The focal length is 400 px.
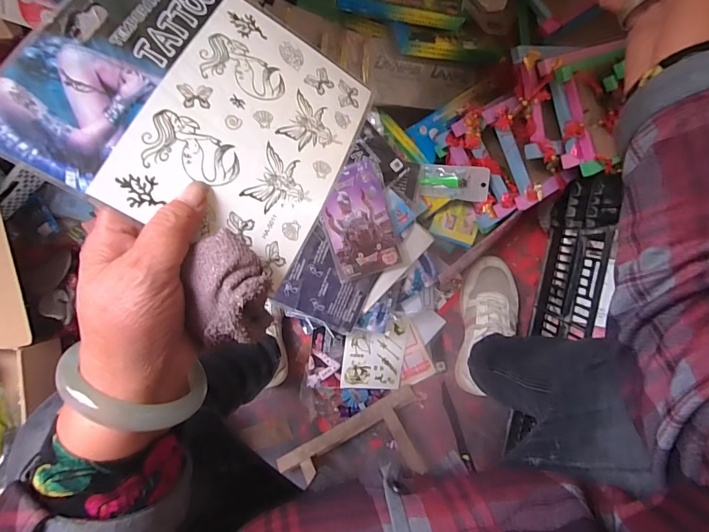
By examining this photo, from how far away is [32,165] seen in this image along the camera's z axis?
0.570 ft

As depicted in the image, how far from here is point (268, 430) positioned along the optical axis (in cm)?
77.6

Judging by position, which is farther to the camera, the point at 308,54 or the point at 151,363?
the point at 308,54

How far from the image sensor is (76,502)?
192mm

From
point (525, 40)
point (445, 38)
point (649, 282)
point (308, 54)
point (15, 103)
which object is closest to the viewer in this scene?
point (15, 103)

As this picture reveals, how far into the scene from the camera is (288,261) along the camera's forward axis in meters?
0.234

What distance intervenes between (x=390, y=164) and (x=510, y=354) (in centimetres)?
31.2

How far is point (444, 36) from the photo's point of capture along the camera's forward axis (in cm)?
58.6

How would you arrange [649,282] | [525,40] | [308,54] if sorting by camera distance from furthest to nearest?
[525,40] > [649,282] > [308,54]

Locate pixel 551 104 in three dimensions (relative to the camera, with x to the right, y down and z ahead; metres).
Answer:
(0.277, -0.232, 0.584)

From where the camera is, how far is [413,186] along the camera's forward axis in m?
0.616

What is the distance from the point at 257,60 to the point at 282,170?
0.239ft

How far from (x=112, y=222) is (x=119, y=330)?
0.184 ft

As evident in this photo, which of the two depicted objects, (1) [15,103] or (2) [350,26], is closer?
(1) [15,103]

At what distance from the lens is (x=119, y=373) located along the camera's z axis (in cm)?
18.0

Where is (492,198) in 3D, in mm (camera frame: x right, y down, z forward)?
(202, -102, 608)

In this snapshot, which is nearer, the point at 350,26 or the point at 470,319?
the point at 350,26

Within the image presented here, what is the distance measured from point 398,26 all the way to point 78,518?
2.123ft

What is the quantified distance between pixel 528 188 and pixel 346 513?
504 millimetres

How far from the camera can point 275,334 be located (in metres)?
0.652

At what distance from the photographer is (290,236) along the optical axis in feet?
0.764

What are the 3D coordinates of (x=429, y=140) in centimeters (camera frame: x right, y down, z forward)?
(11.4, -19.6, 61.8)

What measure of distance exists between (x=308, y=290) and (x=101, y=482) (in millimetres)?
459
